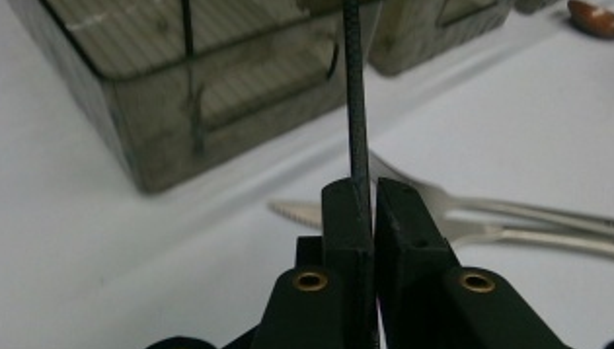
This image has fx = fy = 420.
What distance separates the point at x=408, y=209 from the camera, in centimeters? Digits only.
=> 8.6
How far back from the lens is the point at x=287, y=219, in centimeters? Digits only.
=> 22.7
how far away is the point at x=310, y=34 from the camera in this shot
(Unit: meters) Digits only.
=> 0.212
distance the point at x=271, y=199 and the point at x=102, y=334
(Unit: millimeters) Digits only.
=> 101
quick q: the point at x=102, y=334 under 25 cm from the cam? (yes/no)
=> yes
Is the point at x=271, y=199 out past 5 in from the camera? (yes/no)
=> yes
